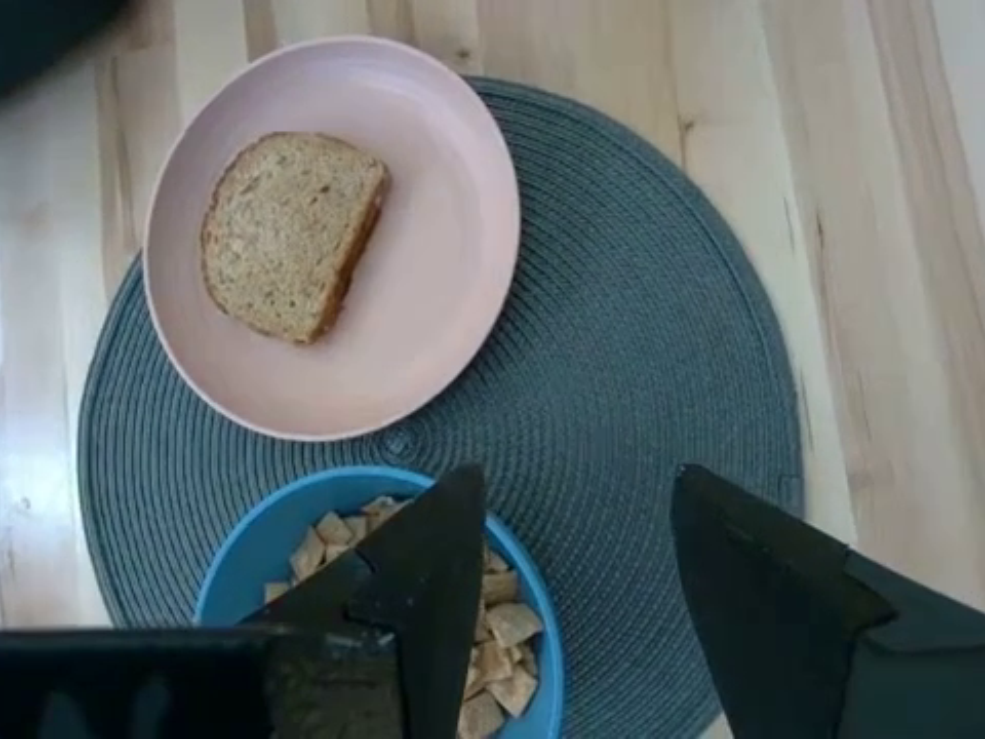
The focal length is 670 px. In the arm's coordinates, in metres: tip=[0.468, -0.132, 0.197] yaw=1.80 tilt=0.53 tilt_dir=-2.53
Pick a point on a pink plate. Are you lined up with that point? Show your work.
Pink plate: at (356, 89)
Going straight down, the gripper lands at: (635, 476)
Gap right in the picture ≈ -0.132 m
Gap up in the picture ≈ 0.192 m
Picture right, in the arm's axes = (cos(yaw), sin(yaw)) = (cos(1.80), sin(1.80)) = (-0.227, 0.974)
Picture up, in the arm's axes = (-sin(yaw), cos(yaw)) = (-0.974, -0.227)
Move = gap right × picture right + gap up × picture up = -0.132 × (-0.227, 0.974) + 0.192 × (-0.974, -0.227) = (-0.157, -0.172) m
Goal = tip + move = (0.468, -0.132) + (-0.157, -0.172) = (0.311, -0.304) m
Length of the move = √((-0.157)² + (-0.172)²) = 0.233 m
Lined up (within 0.02 m)? 0.233 ≥ 0.02, so no
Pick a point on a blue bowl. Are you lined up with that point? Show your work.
Blue bowl: at (251, 563)
Going straight down, the gripper lands at: (635, 476)
Gap right in the picture ≈ -0.156 m
Gap up in the picture ≈ -0.035 m
Picture right, in the arm's axes = (cos(yaw), sin(yaw)) = (cos(1.80), sin(1.80)) = (-0.227, 0.974)
Picture up, in the arm's axes = (-sin(yaw), cos(yaw)) = (-0.974, -0.227)
Move = gap right × picture right + gap up × picture up = -0.156 × (-0.227, 0.974) + (-0.035) × (-0.974, -0.227) = (0.070, -0.144) m
Goal = tip + move = (0.468, -0.132) + (0.070, -0.144) = (0.538, -0.276) m
Length of the move = √(0.070² + (-0.144)²) = 0.160 m
Lined up (within 0.02 m)? 0.160 ≥ 0.02, so no
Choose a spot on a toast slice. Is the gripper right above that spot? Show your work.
Toast slice: at (300, 185)
Going straight down, the gripper lands at: (635, 476)
Gap right in the picture ≈ -0.157 m
Gap up in the picture ≈ 0.141 m
Picture right, in the arm's axes = (cos(yaw), sin(yaw)) = (cos(1.80), sin(1.80)) = (-0.227, 0.974)
Picture up, in the arm's axes = (-sin(yaw), cos(yaw)) = (-0.974, -0.227)
Move = gap right × picture right + gap up × picture up = -0.157 × (-0.227, 0.974) + 0.141 × (-0.974, -0.227) = (-0.102, -0.185) m
Goal = tip + move = (0.468, -0.132) + (-0.102, -0.185) = (0.366, -0.317) m
Length of the move = √((-0.102)² + (-0.185)²) = 0.211 m
Lined up (within 0.02 m)? 0.211 ≥ 0.02, so no
